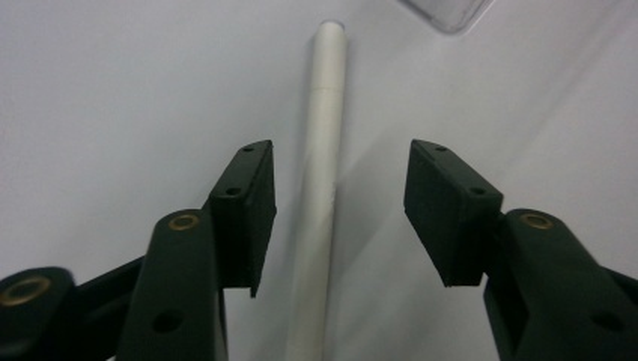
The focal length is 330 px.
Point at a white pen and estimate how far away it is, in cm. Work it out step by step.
Pixel: (324, 187)
Endpoints: (303, 190), (335, 193)
Size in the image = √((335 - 303)² + (193 - 190)²) = 32 px
Real size ≈ 1.2 cm
Distance from the camera = focal length × real size / size in the image = 330 × 1.2 / 32 = 12.4 cm
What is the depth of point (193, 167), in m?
0.138
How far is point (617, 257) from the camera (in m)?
0.124
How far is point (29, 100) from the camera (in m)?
0.145
